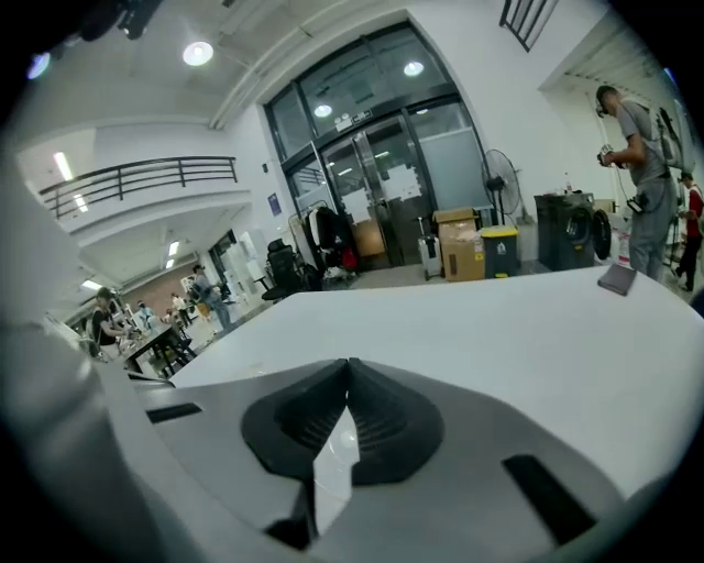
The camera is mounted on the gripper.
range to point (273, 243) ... 2.5 meters
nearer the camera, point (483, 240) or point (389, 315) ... point (389, 315)
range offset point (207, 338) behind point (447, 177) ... 0.7 meters
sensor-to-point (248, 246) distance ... 3.6 meters
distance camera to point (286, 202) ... 3.1 meters
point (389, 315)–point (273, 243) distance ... 2.6 meters
